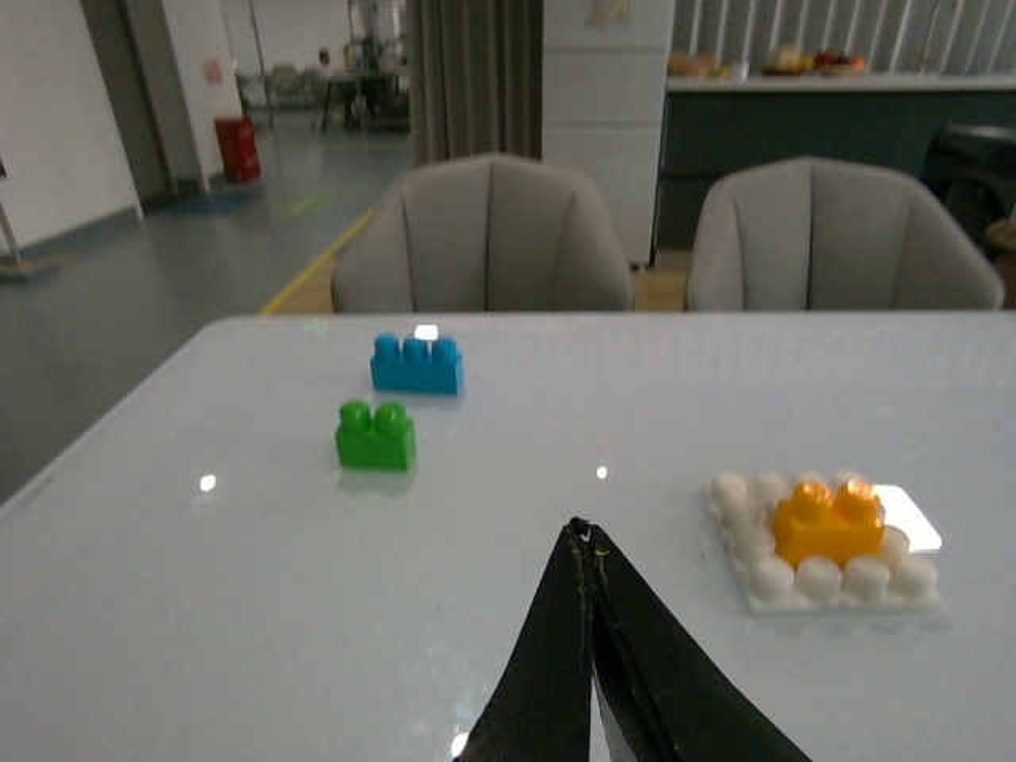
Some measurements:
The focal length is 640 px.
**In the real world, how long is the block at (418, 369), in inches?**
Approximately 3.8 in.

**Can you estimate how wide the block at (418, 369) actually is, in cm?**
Approximately 5.9 cm.

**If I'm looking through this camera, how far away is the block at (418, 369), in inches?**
Approximately 26.7 in.

